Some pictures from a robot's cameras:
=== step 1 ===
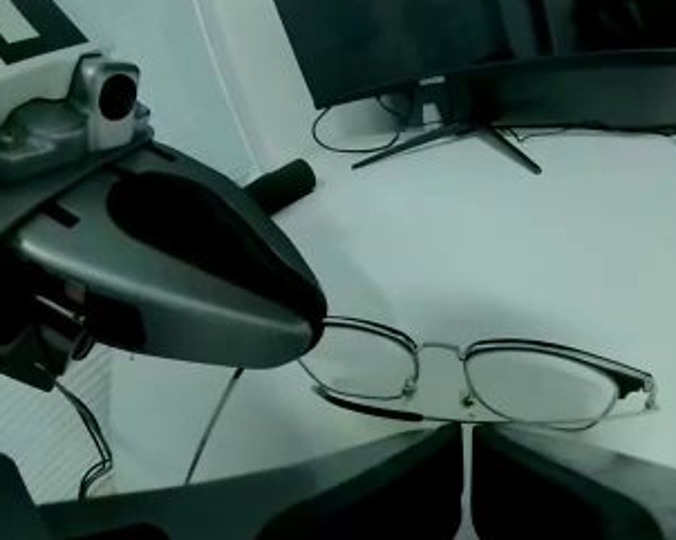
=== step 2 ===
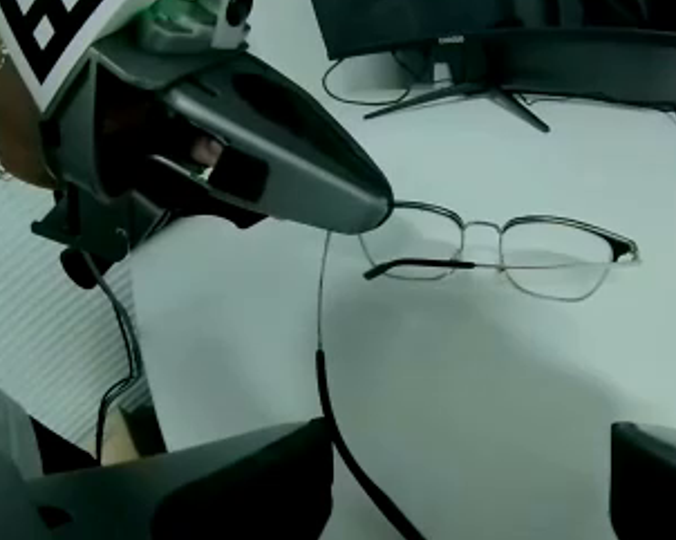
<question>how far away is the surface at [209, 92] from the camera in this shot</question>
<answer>13.3 cm, roughly.</answer>
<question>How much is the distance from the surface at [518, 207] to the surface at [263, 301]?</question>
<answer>Around 20.9 cm, point to point.</answer>
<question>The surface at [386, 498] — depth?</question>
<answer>The surface at [386, 498] sits about 12.5 cm away.</answer>
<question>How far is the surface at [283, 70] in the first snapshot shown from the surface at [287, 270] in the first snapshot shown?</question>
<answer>Just about 84.1 cm.</answer>
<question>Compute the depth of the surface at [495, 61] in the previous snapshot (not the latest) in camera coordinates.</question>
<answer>I'd estimate 32.3 cm.</answer>
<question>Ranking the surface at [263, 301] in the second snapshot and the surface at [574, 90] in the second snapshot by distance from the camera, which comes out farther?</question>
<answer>The surface at [574, 90] in the second snapshot is farther.</answer>
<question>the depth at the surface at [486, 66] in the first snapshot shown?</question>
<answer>Its depth is about 33.5 cm.</answer>
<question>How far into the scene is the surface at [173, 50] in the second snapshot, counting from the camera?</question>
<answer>Around 12.6 cm.</answer>
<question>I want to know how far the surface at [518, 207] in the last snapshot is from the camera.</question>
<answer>I'd estimate 23.7 cm.</answer>
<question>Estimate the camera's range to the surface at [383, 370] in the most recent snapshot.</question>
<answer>It's about 17.4 cm away.</answer>
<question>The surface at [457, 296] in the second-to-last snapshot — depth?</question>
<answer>Maybe 21.3 cm.</answer>
